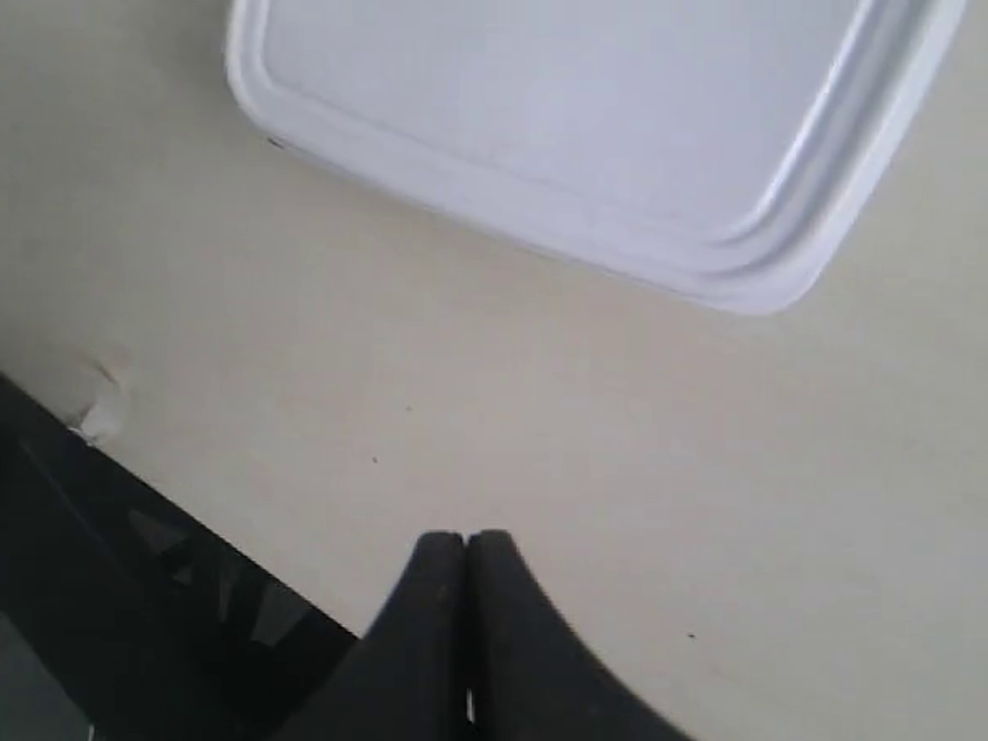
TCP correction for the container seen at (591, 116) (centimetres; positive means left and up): -3.3, +6.0
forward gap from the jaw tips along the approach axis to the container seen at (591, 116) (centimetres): 10.9
